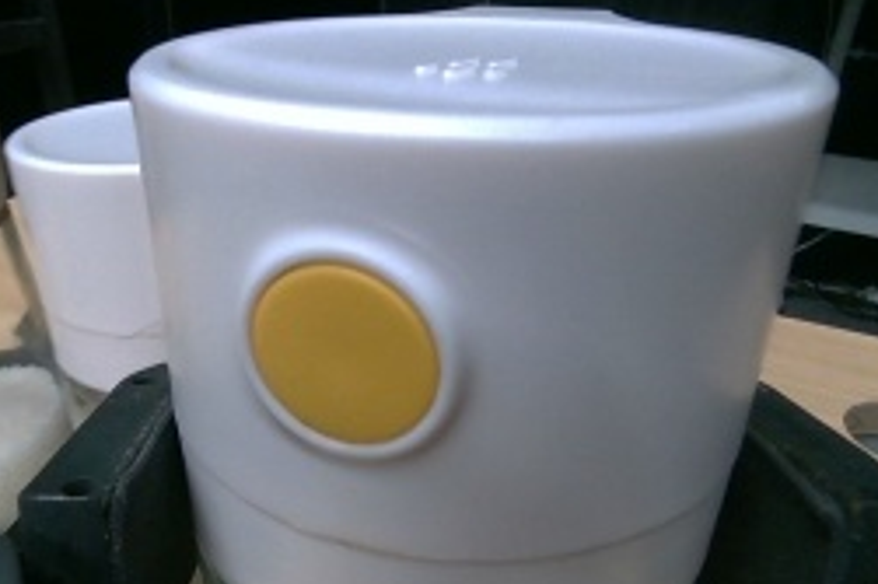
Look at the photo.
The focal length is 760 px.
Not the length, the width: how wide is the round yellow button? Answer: 1.2cm
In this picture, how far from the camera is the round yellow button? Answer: 4.5cm
